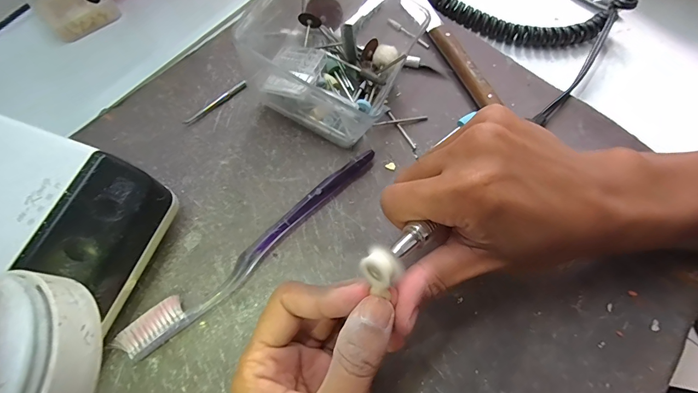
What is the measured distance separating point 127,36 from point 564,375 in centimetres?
39.9

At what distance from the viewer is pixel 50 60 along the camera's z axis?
0.28 meters

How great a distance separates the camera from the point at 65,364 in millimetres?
101

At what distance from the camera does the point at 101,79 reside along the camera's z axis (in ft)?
0.94

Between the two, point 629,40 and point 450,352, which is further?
point 629,40

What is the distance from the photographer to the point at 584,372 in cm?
21.1

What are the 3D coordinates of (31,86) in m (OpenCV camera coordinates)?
(-0.235, -0.081, 0.272)

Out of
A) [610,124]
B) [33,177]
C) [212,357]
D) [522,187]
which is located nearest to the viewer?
[522,187]

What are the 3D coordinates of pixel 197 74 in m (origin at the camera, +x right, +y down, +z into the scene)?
(-0.118, -0.096, 0.286)

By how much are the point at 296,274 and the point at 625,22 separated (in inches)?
13.95

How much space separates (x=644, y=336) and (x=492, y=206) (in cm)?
15.8

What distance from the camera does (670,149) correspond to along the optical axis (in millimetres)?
294

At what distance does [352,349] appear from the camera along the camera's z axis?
0.15 meters

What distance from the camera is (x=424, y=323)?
21.8 centimetres

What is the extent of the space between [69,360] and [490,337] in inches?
8.04

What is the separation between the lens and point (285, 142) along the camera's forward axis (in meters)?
0.27

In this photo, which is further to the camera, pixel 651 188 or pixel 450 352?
pixel 450 352

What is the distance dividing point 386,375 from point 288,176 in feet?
0.46

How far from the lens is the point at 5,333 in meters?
0.10

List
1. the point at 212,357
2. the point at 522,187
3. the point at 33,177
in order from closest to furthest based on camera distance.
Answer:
the point at 522,187 → the point at 33,177 → the point at 212,357

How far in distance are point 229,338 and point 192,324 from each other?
2.4cm

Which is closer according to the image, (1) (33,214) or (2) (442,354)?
(1) (33,214)

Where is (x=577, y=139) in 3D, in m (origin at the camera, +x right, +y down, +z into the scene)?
(0.174, -0.043, 0.274)
